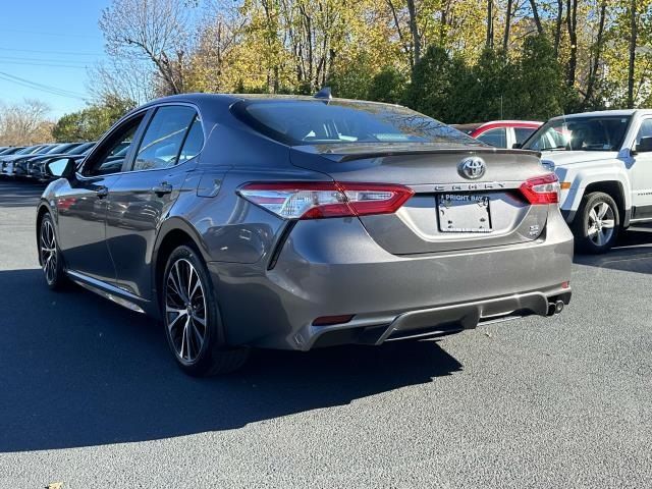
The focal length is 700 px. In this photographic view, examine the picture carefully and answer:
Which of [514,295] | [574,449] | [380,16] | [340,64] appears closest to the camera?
[574,449]

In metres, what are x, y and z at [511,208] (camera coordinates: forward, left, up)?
(3.82, -1.02, 0.20)

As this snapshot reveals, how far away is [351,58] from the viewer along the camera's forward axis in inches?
1220

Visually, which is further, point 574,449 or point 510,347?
point 510,347

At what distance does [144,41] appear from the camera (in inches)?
1416

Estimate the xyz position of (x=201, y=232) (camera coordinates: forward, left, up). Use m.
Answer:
(3.85, 0.69, 0.06)

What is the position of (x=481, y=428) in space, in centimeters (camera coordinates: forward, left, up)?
(343, -76, -90)

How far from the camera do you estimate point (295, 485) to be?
9.56 feet

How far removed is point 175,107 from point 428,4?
23.7 meters

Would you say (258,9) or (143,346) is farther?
(258,9)

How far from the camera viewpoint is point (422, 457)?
10.3ft

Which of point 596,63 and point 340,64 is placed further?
point 340,64

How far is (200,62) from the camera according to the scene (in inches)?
1550

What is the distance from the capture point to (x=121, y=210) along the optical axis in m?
4.86

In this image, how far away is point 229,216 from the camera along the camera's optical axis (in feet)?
12.0

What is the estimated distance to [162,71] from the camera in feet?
120

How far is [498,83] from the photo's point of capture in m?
18.8

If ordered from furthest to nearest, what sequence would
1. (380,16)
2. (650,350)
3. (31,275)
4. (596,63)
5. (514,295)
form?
(380,16), (596,63), (31,275), (650,350), (514,295)

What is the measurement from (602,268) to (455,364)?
3.76 m

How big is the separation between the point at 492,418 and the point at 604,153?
6.00 meters

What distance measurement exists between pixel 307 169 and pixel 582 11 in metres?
24.8

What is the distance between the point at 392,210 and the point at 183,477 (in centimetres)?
156

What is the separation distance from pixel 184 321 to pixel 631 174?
6.42 m
